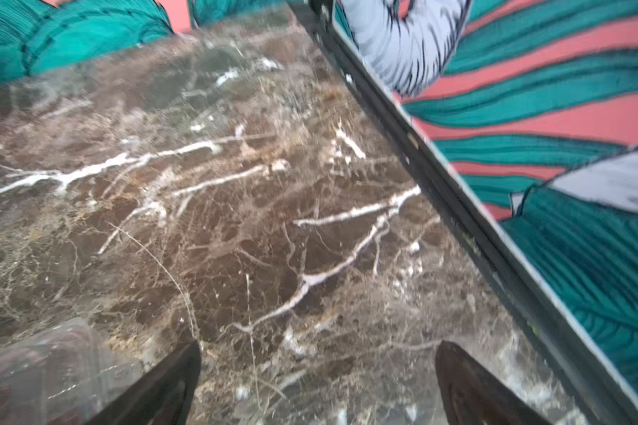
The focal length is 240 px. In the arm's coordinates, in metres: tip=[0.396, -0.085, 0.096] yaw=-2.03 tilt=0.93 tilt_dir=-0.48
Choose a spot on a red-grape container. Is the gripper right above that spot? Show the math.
Red-grape container: pixel (51, 363)
Where the gripper would land: (313, 351)
Gap right in the picture ≈ -0.176 m
Gap up in the picture ≈ -0.009 m
Picture right, in the arm's axes = (cos(yaw), sin(yaw)) = (cos(-2.03), sin(-2.03)) = (-0.443, -0.896)
Picture up, in the arm's axes = (-sin(yaw), cos(yaw)) = (0.896, -0.443)
Move = gap right × picture right + gap up × picture up = -0.176 × (-0.443, -0.896) + (-0.009) × (0.896, -0.443) = (0.070, 0.162) m
New position = tip + move = (0.396, -0.085) + (0.070, 0.162) = (0.466, 0.077) m
Length of the move = √(0.070² + 0.162²) = 0.176 m
Lined up (within 0.02 m)? 0.176 ≥ 0.02, so no
